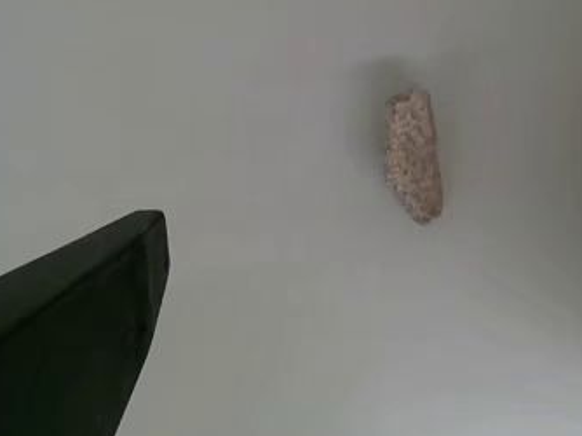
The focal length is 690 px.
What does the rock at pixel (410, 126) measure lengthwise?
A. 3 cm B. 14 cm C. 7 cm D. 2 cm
C. 7 cm
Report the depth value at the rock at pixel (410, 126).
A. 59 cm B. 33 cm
B. 33 cm
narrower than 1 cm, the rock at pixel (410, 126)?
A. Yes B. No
B. No
